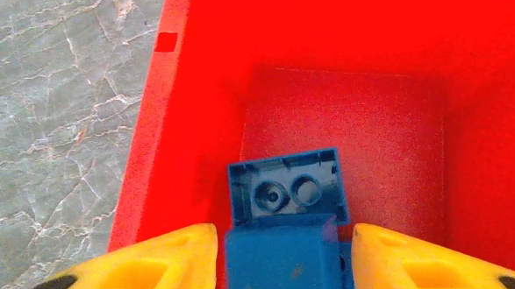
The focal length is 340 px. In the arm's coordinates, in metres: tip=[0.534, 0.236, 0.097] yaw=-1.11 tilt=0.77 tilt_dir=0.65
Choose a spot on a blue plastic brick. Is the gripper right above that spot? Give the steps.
Blue plastic brick: pixel (295, 184)
Spot straight below the gripper: (285, 240)
Gap right in the picture ≈ -0.005 m (measured in the arm's xy plane; from this camera angle, the point appears right of the landing spot)
Gap up in the picture ≈ 0.020 m
Picture right, in the arm's axes = (cos(yaw), sin(yaw)) = (cos(-1.11), sin(-1.11)) = (0.445, -0.896)
Picture up, in the arm's axes = (-sin(yaw), cos(yaw)) = (0.896, 0.445)
Move = gap right · picture right + gap up · picture up = -0.005 · (0.445, -0.896) + 0.020 · (0.896, 0.445) = (0.016, 0.013) m
Goal = tip + move = (0.534, 0.236) + (0.016, 0.013) = (0.550, 0.249) m
Distance to move = √(0.016² + 0.013²) = 0.021 m
Lined up (within 0.02 m)? 0.021 ≥ 0.02, so no
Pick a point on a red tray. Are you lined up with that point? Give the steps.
Red tray: pixel (414, 62)
Spot straight below the gripper: (285, 240)
Gap right in the picture ≈ 0.049 m
Gap up in the picture ≈ 0.073 m
Picture right, in the arm's axes = (cos(yaw), sin(yaw)) = (cos(-1.11), sin(-1.11)) = (0.445, -0.896)
Picture up, in the arm's axes = (-sin(yaw), cos(yaw)) = (0.896, 0.445)
Move = gap right · picture right + gap up · picture up = 0.049 · (0.445, -0.896) + 0.073 · (0.896, 0.445) = (0.087, -0.011) m
Goal = tip + move = (0.534, 0.236) + (0.087, -0.011) = (0.621, 0.225) m
Distance to move = √(0.087² + (-0.011)²) = 0.088 m
Lined up (within 0.02 m)? 0.088 ≥ 0.02, so no
